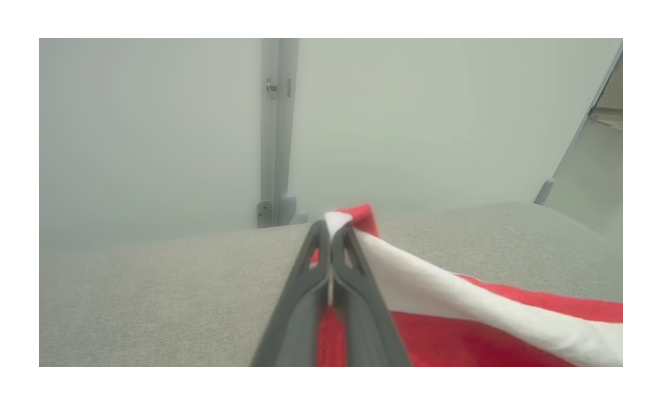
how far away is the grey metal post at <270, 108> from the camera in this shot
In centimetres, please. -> 61.6
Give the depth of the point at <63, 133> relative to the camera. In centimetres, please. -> 49.7
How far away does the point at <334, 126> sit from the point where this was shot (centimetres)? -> 70.1
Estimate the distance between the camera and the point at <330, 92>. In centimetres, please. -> 65.5
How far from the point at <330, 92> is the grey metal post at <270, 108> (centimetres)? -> 13.3
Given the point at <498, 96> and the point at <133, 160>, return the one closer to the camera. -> point at <133, 160>
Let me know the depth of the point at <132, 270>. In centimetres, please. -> 31.1
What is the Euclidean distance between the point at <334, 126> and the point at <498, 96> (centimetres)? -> 46.6
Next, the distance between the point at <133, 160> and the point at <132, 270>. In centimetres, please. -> 33.2
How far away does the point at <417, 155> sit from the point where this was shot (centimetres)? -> 83.3
